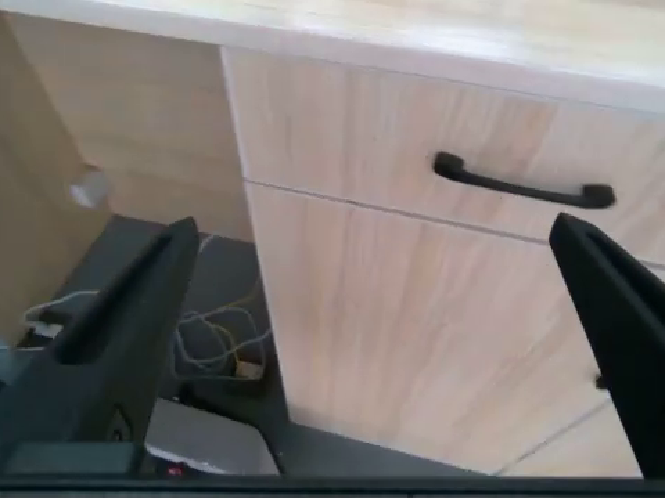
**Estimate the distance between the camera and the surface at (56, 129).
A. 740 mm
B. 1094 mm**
B. 1094 mm

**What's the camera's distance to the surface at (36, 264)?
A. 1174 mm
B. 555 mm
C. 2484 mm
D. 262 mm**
A. 1174 mm

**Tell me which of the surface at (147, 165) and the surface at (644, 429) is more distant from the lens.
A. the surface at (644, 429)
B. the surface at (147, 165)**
B. the surface at (147, 165)

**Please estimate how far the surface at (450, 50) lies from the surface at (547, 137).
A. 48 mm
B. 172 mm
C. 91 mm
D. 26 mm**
C. 91 mm

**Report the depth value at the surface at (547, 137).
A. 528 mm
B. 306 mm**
B. 306 mm

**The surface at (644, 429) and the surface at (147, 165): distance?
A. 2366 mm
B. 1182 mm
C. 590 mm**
B. 1182 mm

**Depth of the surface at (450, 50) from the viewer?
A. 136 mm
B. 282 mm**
B. 282 mm

